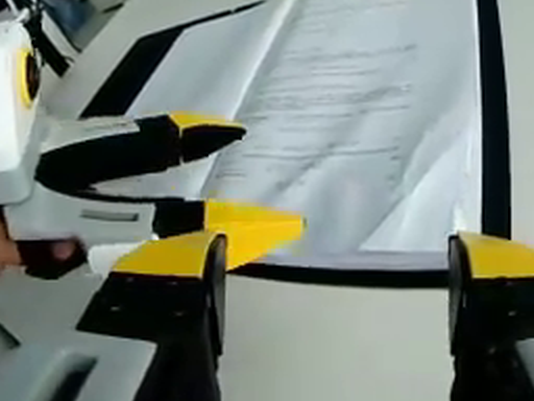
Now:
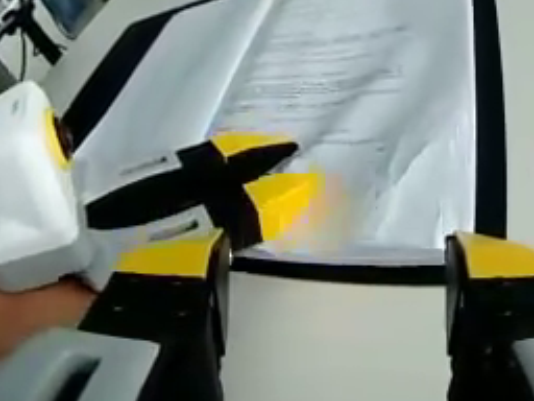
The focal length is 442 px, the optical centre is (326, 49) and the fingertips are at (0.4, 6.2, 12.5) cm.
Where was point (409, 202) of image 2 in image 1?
[418, 210]
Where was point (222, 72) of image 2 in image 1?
[235, 86]
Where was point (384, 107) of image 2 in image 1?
[394, 121]
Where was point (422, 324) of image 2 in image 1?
[426, 326]
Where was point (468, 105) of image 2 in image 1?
[474, 118]
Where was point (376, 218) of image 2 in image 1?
[384, 225]
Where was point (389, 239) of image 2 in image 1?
[397, 245]
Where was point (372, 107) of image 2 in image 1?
[381, 120]
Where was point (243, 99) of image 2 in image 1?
[255, 110]
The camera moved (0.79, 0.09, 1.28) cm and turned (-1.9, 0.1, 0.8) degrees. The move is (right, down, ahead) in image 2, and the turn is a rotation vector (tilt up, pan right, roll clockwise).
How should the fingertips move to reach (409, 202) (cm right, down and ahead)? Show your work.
In image 1: (418, 210)
Lens distortion: too large to triangulate
Depth ≈ 19.3 cm
Right of the camera ≈ 3.9 cm
Down from the camera ≈ 7.1 cm
Offset = (right, down, depth) − fingertips = (3.9, 7.1, 19.3) − (0.4, 6.2, 12.5) = (3.5, 0.9, 6.8) cm
Would the fingertips close on that exact spot? no
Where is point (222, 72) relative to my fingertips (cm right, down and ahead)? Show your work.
In image 1: (235, 86)
Lens distortion: small
Corrected for the turn = (235, 86) rotated by (1.9, -0.1, -0.8) degrees = (235, 73)
Disparity in x = 235 − 222 = 13 px
Pixels from centre = 235 − 326 = -91 px
Depth = (focal length × move right − pixels from centre × move ahead) ÷ disparity = (442 × 0.79 − (-91) × 1.28) ÷ 13 = (349.18 − (-116.48)) ÷ 13 = 465.66 ÷ 13 = 35.8 cm
Right of the camera ≈ -8.6 cm
Down from the camera ≈ 1.9 cm
Offset = (right, down, depth) − fingertips = (-8.6, 1.9, 35.8) − (0.4, 6.2, 12.5) = (-9.0, -4.3, 23.3) cm
Would the fingertips close on that exact spot? no
